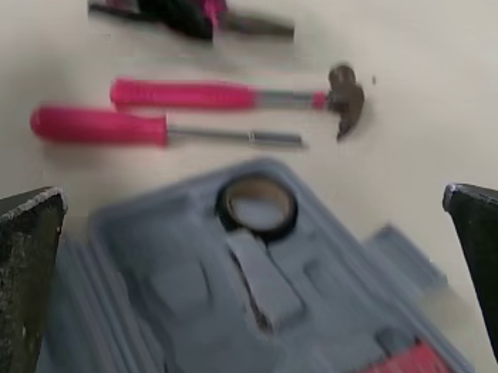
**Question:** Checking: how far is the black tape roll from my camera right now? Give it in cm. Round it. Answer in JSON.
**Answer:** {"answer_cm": 32}

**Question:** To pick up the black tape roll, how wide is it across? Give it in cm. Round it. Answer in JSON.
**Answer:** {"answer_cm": 4}

